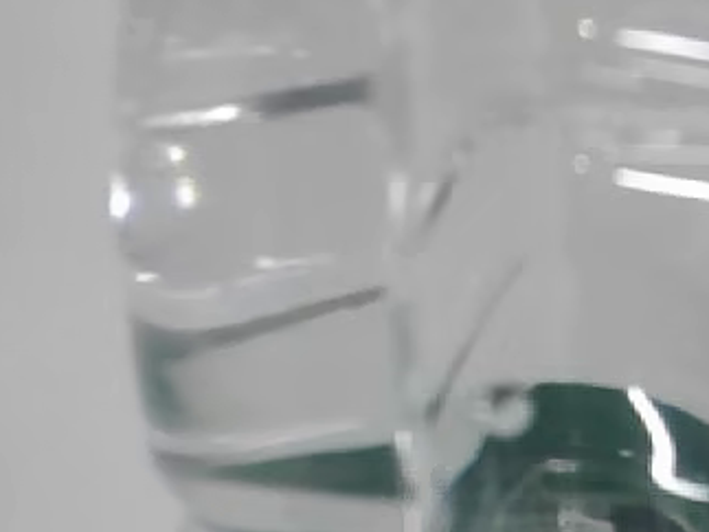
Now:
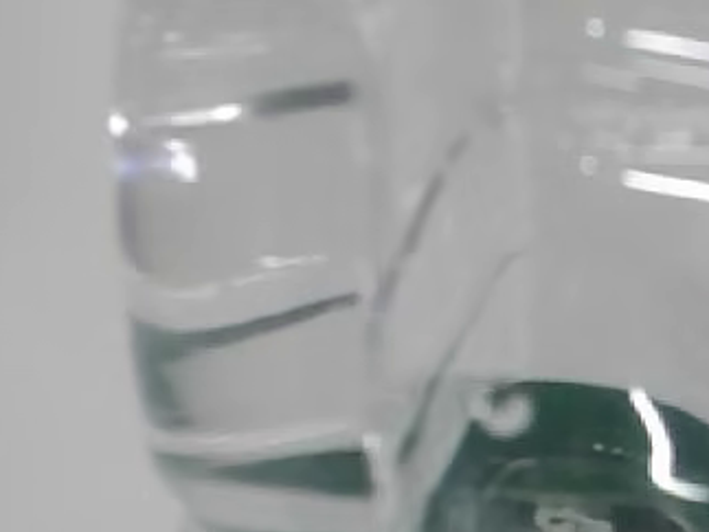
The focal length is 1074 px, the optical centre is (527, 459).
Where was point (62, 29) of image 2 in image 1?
[93, 31]
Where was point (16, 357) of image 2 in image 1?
[55, 356]
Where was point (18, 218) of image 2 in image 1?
[54, 219]
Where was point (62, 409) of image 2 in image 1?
[101, 407]
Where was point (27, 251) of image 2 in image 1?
[63, 252]
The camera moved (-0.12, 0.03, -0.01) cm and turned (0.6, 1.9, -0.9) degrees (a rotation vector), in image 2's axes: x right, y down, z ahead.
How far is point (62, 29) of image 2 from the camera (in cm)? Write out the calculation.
Same point in image 1: (93, 31)
Lens distortion: small
Corrected for the turn = (93, 31) rotated by (-0.6, -1.9, 0.9) degrees = (60, 31)
Shift in x = 60 − 62 = -2 px, too small to triangulate
Depth by eye ≈ 38.5 cm
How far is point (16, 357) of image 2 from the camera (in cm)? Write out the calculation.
Same point in image 1: (55, 356)
Lens distortion: small
Corrected for the turn = (55, 356) rotated by (-0.6, -1.9, 0.9) degrees = (14, 358)
Shift in x = 14 − 16 = -2 px, too small to triangulate
Depth by eye ≈ 36.2 cm
